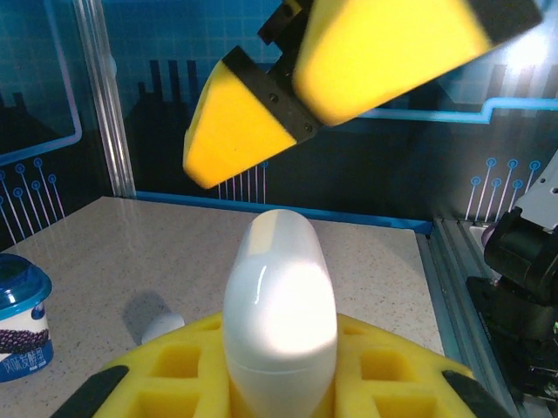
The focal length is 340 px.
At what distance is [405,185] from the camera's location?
68.9 cm

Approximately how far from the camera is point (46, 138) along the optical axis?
64.7 centimetres

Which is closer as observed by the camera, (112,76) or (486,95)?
(486,95)

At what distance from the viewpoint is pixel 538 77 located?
565 millimetres

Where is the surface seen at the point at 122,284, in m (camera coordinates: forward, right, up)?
(0.501, -0.232, -0.113)

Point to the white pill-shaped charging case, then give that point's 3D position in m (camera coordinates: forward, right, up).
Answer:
(279, 318), at (0.054, 0.000, -0.018)

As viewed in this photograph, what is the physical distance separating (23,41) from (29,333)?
1.713 feet

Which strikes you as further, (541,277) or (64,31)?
(64,31)

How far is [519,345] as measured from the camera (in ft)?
1.244

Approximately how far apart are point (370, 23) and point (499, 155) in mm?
683

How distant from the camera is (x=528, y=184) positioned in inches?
24.92

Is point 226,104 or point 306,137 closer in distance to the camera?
point 226,104

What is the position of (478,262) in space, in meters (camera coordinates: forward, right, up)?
(0.547, 0.324, -0.088)

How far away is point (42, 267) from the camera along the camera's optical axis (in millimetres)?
537

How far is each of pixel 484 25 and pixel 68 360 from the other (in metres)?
0.462

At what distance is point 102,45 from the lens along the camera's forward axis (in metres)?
0.707

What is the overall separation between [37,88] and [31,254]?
30.4 cm

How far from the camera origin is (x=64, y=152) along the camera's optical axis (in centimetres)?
68.8

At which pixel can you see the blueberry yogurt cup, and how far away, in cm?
(22, 318), 32.6 cm
